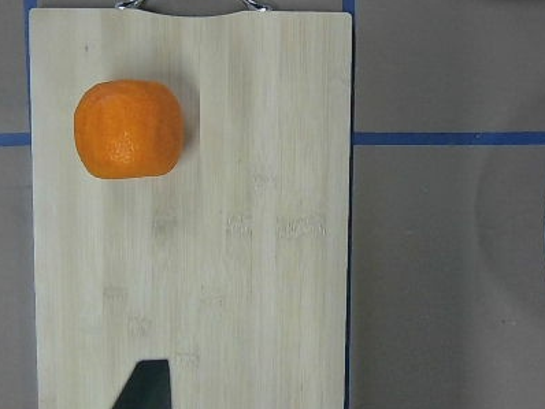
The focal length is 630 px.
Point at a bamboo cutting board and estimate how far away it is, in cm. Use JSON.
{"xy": [208, 267], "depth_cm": 49.3}
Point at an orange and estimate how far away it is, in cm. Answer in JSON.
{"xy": [126, 119], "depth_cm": 41.0}
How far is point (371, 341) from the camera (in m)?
0.509
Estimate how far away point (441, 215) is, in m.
0.499
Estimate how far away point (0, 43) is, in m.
0.487
